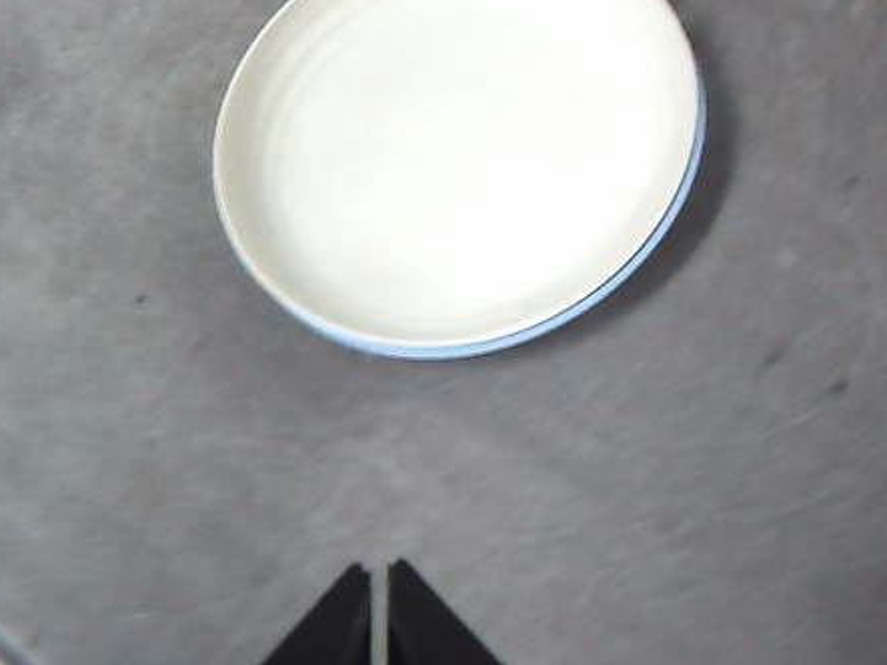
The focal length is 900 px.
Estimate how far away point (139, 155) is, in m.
0.466
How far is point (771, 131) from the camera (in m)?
0.370
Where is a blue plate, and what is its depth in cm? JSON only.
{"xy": [627, 269], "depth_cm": 34.1}
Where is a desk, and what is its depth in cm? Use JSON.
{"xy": [761, 561], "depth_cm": 31.1}
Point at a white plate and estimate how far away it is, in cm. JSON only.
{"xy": [461, 127], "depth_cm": 40.6}
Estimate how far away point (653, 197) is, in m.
0.351
